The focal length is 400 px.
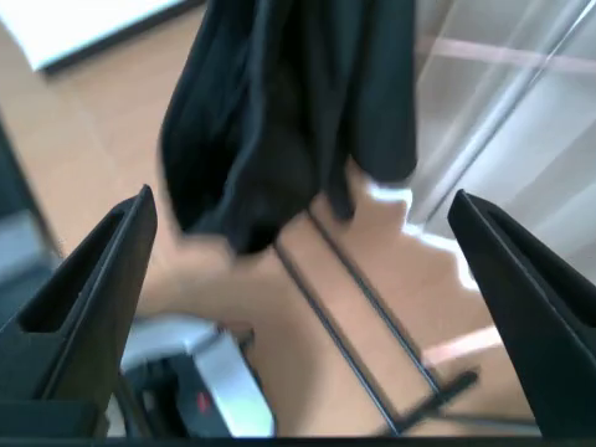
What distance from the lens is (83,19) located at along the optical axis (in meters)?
1.574

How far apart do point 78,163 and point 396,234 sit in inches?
46.40

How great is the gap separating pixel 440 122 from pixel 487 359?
27.87 inches

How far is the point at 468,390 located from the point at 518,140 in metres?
0.725

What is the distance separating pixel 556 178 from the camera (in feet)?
2.760

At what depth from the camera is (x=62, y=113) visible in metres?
1.540

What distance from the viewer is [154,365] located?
37.21 inches

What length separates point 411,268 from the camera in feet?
4.334

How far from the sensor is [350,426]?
1.131 m

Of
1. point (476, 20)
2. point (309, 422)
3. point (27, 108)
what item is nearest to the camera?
point (476, 20)

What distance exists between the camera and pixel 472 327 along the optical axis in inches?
49.22

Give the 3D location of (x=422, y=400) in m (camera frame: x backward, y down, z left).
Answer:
(-1.162, 0.504, -0.355)

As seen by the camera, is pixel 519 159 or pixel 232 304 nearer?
pixel 519 159

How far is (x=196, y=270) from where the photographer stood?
1308 mm

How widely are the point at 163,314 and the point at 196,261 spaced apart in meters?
0.199

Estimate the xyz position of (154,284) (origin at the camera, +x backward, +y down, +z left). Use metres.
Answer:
(-1.284, 0.200, 0.464)

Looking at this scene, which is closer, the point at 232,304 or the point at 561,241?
the point at 561,241

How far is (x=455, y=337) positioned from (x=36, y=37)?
188.6 cm

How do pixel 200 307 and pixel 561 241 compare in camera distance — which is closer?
pixel 561 241

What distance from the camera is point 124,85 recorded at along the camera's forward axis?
1.612 m

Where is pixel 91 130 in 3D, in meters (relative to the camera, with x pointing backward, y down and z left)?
(-1.512, -0.360, 0.801)

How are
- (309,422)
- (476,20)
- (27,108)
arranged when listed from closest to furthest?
(476,20) < (309,422) < (27,108)

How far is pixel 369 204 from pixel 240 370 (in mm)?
728
